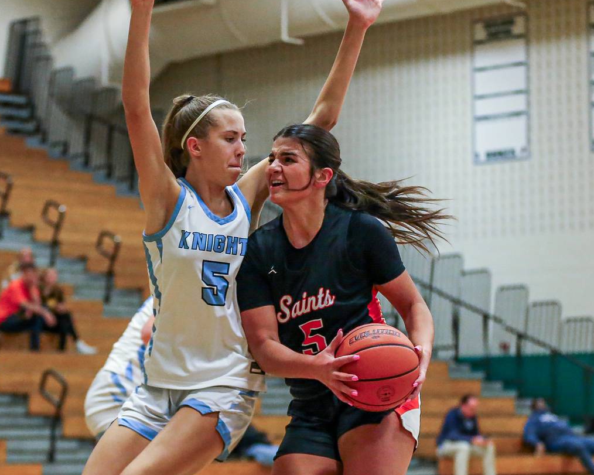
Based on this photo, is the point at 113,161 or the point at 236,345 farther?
the point at 113,161

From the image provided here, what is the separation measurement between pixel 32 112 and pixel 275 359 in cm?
1940

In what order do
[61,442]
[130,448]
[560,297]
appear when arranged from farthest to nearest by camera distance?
[560,297]
[61,442]
[130,448]

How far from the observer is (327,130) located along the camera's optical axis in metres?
4.92

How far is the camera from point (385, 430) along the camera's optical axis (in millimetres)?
4210

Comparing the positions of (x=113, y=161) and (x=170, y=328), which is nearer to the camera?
(x=170, y=328)

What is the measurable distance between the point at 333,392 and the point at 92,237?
14.8m

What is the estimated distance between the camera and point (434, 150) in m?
19.7

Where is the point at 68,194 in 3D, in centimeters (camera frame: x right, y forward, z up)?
(-369, 1978, 70)

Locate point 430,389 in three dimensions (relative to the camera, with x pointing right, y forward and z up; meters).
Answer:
(1.84, 16.74, -2.10)

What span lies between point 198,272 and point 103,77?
17.1m

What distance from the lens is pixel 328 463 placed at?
4.29 meters

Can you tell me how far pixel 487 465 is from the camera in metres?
14.7

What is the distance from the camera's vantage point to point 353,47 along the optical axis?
489 centimetres

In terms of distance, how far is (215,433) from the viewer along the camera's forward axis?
4233 mm

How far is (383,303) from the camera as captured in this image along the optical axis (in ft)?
63.5

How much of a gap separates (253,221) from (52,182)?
51.4ft

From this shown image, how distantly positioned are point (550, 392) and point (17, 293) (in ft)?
26.5

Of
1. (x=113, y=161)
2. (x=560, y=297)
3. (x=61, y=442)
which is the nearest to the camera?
(x=61, y=442)

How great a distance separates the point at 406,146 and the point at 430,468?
650cm

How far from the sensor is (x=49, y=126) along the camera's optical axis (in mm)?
22425

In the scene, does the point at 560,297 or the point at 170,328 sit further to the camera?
the point at 560,297

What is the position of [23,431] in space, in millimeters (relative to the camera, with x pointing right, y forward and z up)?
(-3024, 13475, -2141)
